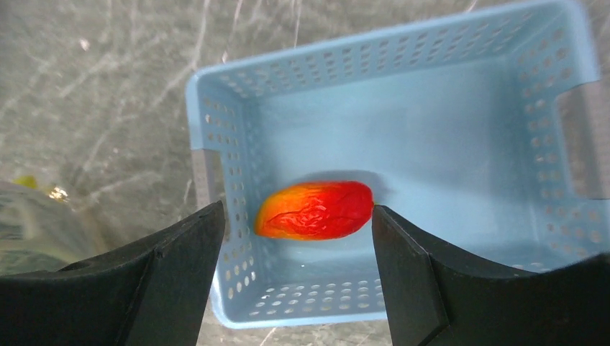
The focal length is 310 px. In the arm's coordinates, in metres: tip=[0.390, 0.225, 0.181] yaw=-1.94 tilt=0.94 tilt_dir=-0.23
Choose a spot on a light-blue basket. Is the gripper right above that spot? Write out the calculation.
Light-blue basket: pixel (411, 106)
Going straight down, the gripper lands at: (331, 200)
Gap right in the picture: about 0.074 m
Gap up in the picture: about 0.092 m
Picture right, in the arm's axes = (cos(yaw), sin(yaw)) = (cos(-1.94), sin(-1.94)) = (-0.361, -0.933)
Picture up, in the arm's axes = (-sin(yaw), cos(yaw)) = (0.933, -0.361)
Move = gap right * picture right + gap up * picture up = 0.074 * (-0.361, -0.933) + 0.092 * (0.933, -0.361) = (0.059, -0.102) m
Target = tip + move = (0.390, 0.225) + (0.059, -0.102) = (0.449, 0.123) m
Length of the move = sqrt(0.059^2 + (-0.102)^2) = 0.118 m
Lined up (within 0.02 m)? 0.118 >= 0.02, so no
